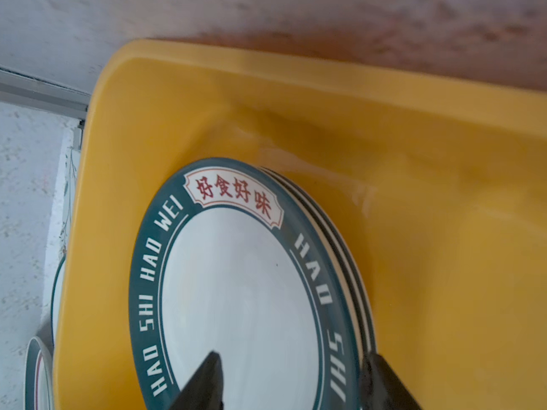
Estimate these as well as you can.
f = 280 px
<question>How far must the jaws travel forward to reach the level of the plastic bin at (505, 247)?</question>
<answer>30 millimetres</answer>
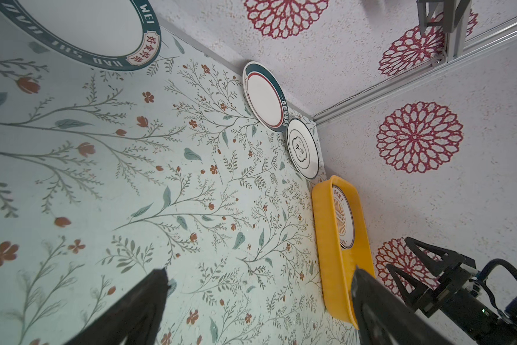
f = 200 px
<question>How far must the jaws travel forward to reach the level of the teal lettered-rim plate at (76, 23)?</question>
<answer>231 millimetres</answer>
